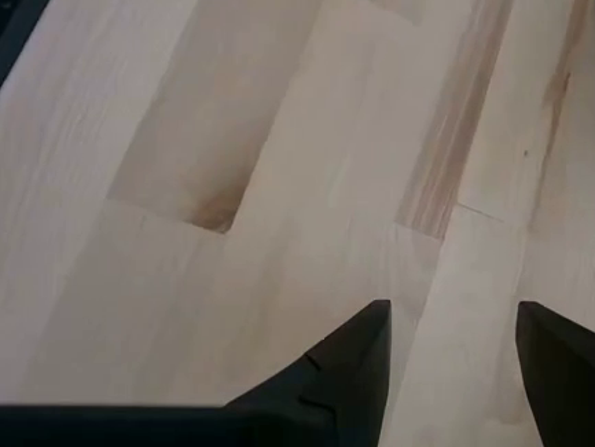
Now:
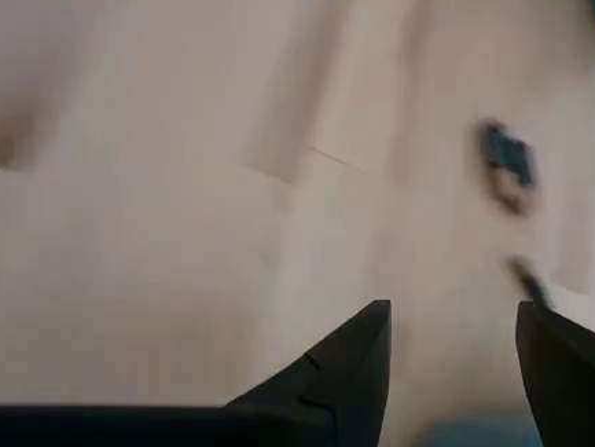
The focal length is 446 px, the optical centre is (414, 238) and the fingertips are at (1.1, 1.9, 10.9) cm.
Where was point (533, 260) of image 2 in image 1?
out of view
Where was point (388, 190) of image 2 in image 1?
[526, 237]
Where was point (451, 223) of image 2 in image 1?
[591, 272]
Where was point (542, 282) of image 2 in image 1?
out of view
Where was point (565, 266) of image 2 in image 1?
out of view
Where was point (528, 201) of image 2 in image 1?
out of view
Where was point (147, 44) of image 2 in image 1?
[322, 117]
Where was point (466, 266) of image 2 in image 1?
out of view
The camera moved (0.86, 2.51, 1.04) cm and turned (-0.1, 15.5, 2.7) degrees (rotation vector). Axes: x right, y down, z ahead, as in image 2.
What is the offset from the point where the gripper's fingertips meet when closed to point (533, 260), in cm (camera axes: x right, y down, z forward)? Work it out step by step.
In image 1: out of view, so can't triangulate
Depth by eye: about 30.2 cm
Right of the camera = (x - centre x) * depth / focal length = (533 - 414) * 30.2 / 446 = 8.1 cm
Down from the camera = (y - centre y) * depth / focal length = (260 - 238) * 30.2 / 446 = 1.5 cm
Offset = (right, down, depth) - fingertips = (8.1, 1.5, 30.2) - (1.1, 1.9, 10.9) = (7.0, -0.4, 19.3) cm
Between the fingers? no
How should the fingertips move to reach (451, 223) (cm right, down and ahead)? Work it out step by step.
In image 1: (591, 272)
Lens distortion: small
With the camera's turn undone = (591, 272) rotated by (0.1, -15.5, -2.7) degrees = (463, 264)
Disparity in y = 264 - 223 = 41 px
Pixels from centre = 264 - 238 = 26 px
Depth = (focal length * move down - pixels from centre * move ahead) / disparity = (446 * 2.51 - 26 * 1.04) / 41 = (1119.46 - 27.04) / 41 = 1092.42 / 41 = 26.6 cm
Right of the camera = (x - centre x) * depth / focal length = (451 - 414) * 26.6 / 446 = 2.2 cm
Down from the camera = (y - centre y) * depth / focal length = (223 - 238) * 26.6 / 446 = -0.9 cm
Offset = (right, down, depth) - fingertips = (2.2, -0.9, 26.6) - (1.1, 1.9, 10.9) = (1.1, -2.8, 15.7) cm
Between the fingers? no
